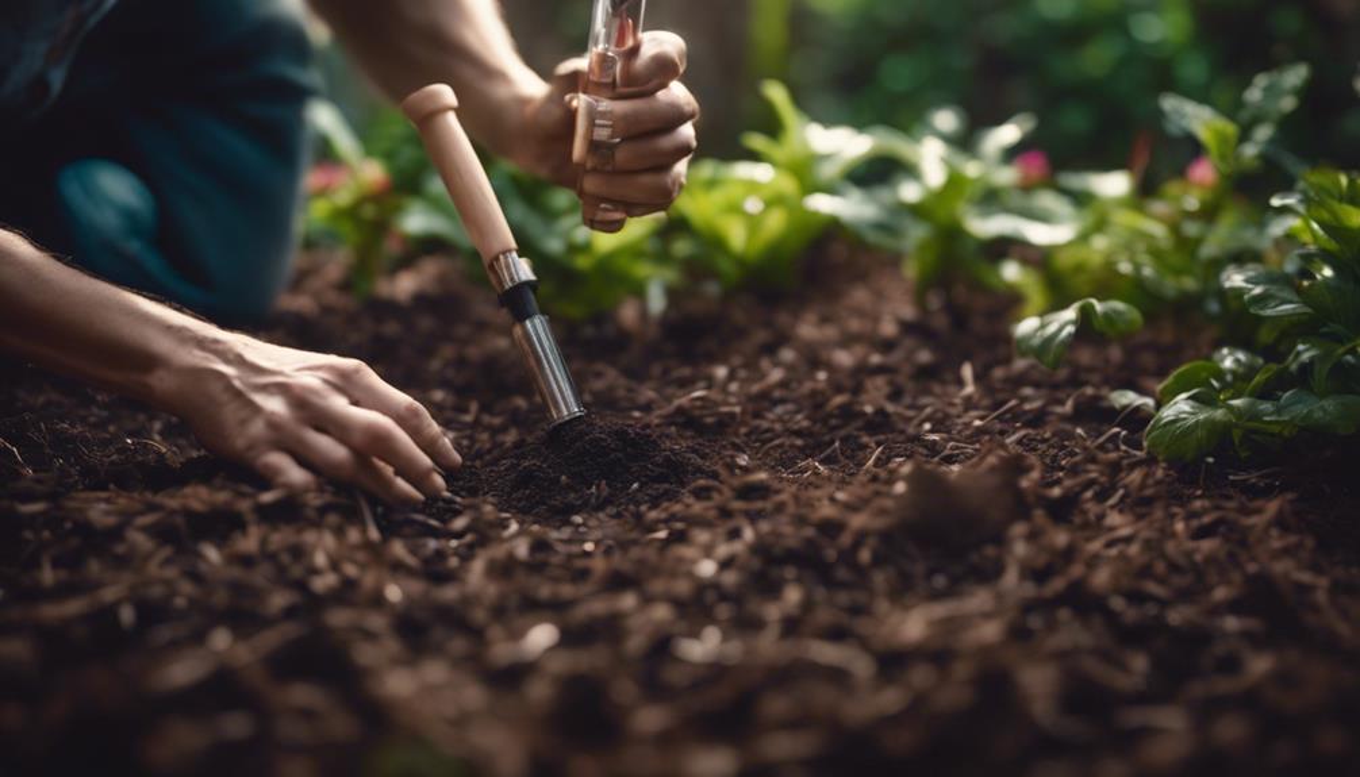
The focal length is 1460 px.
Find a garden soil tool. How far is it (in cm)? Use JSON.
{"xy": [494, 245], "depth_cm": 83.5}
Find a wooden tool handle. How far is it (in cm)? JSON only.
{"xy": [460, 169], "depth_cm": 84.1}
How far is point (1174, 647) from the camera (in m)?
0.662
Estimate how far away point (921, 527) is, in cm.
70.6
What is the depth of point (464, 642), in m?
0.646
